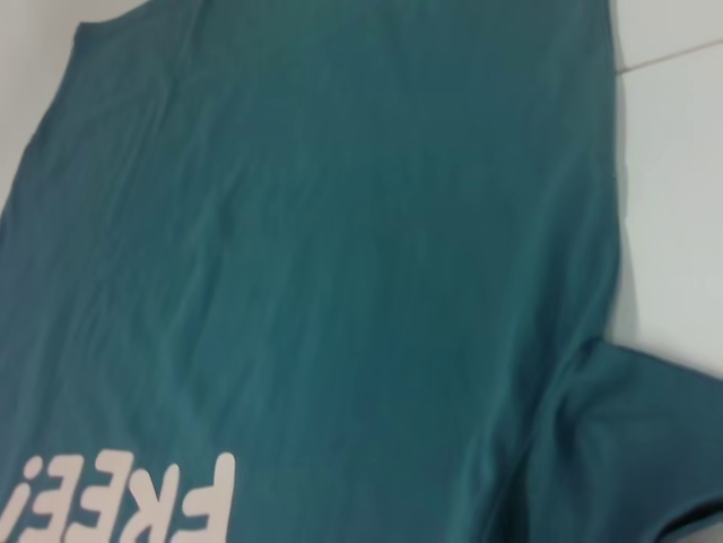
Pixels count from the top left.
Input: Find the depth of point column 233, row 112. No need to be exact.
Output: Estimated at 0.49 m.
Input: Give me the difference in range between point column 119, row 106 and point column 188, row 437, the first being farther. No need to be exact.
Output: 0.23 m, approximately.
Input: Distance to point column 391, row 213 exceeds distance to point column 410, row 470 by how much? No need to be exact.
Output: 0.08 m behind.
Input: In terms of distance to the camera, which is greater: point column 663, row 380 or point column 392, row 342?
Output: Point column 392, row 342 is further.
